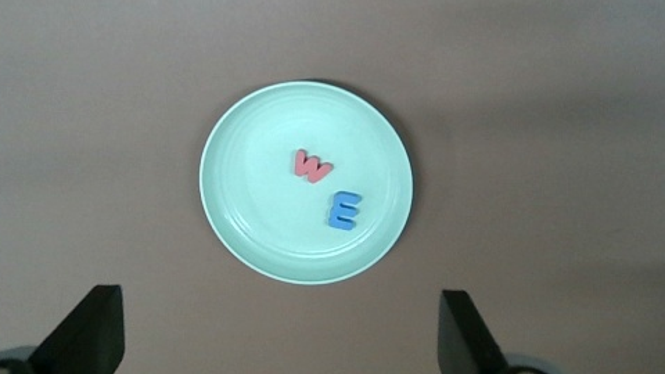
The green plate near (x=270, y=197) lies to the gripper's left.
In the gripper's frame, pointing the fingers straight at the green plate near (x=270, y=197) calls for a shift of 3.5 cm to the left and 5.2 cm down.
